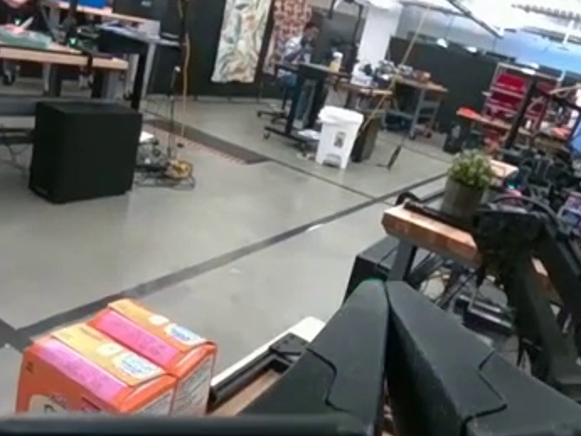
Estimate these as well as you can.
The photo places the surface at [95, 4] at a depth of 4.60 meters.
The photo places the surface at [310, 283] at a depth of 3.10 meters.
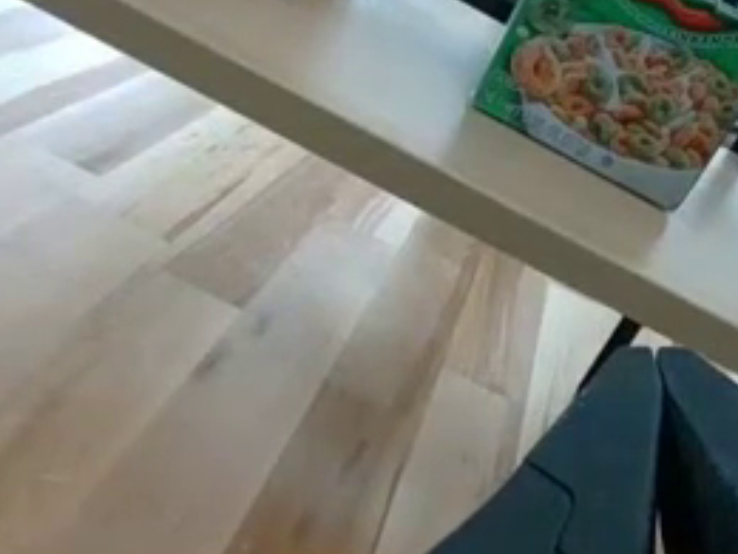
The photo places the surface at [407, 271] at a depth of 0.51 meters.
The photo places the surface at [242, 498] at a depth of 0.33 meters.
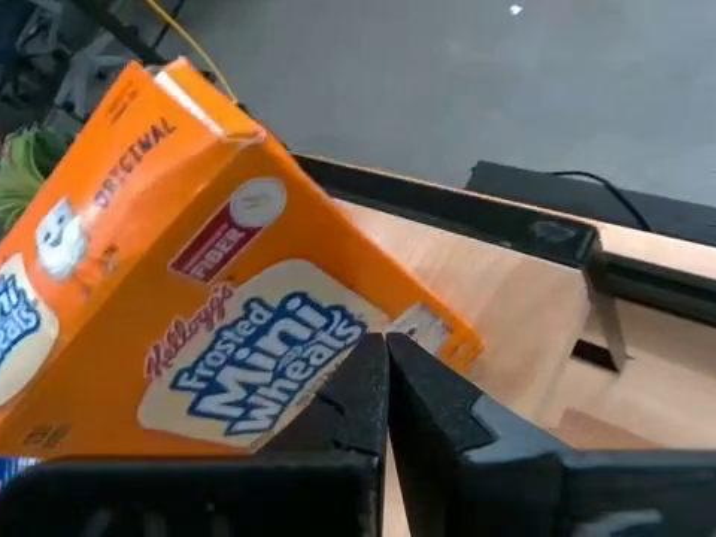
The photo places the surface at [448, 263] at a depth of 0.19 meters.
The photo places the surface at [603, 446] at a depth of 0.27 meters.
